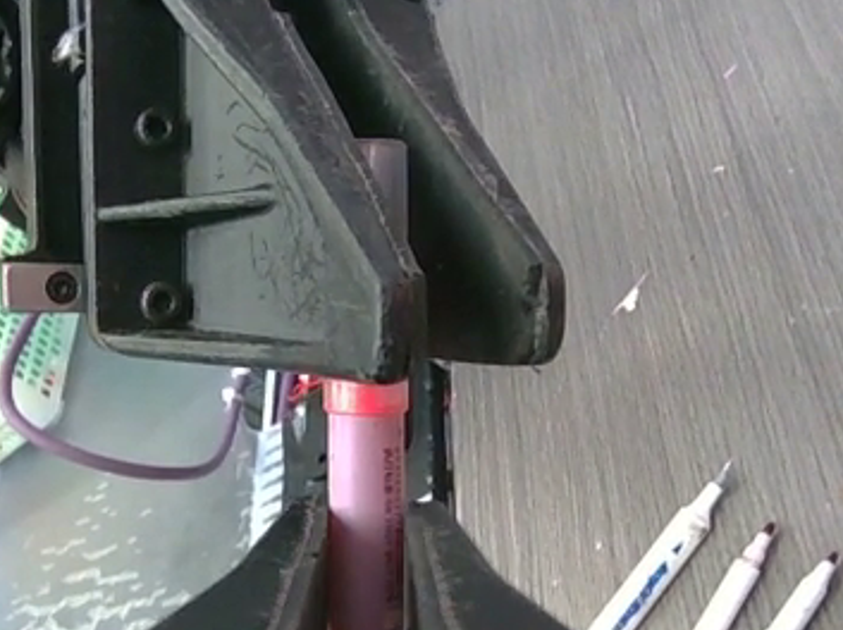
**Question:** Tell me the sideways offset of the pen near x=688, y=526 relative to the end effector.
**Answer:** right by 11.4 cm

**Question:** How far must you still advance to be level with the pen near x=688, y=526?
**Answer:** 10.2 cm

